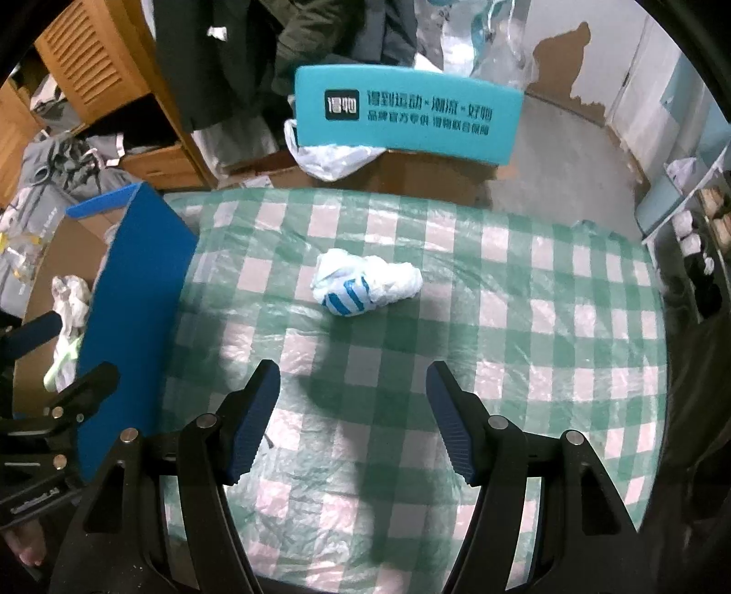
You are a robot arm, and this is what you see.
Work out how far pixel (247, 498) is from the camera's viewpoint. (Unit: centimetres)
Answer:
roughly 19.3 centimetres
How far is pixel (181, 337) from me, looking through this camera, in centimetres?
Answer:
roughly 24.6 centimetres
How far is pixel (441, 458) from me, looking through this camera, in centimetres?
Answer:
roughly 20.9 centimetres
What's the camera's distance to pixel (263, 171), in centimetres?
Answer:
roughly 68.4 centimetres
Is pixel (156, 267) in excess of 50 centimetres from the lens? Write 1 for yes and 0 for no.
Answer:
0
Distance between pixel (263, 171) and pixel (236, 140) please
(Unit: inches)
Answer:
roughly 4.8 inches
